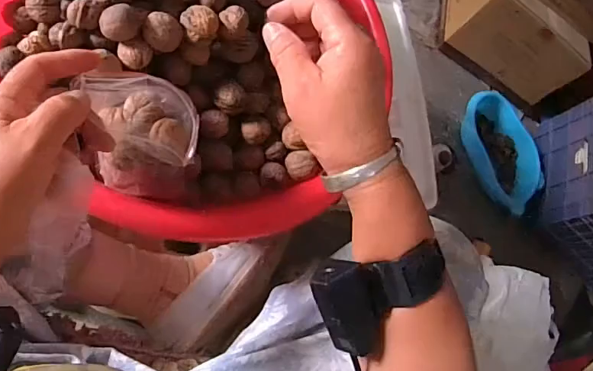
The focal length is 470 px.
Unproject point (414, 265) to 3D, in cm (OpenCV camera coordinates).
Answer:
(8.3, 5.2, 31.4)

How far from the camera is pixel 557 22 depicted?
3.605ft

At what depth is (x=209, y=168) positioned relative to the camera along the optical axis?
0.492 m

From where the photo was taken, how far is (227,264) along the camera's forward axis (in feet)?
1.899

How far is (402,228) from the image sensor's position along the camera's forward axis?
12.19 inches

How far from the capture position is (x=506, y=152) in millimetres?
1326

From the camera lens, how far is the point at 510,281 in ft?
2.487

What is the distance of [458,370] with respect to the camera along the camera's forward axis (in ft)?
1.061

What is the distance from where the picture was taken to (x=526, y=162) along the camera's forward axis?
127.7 centimetres

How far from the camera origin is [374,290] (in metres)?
0.317
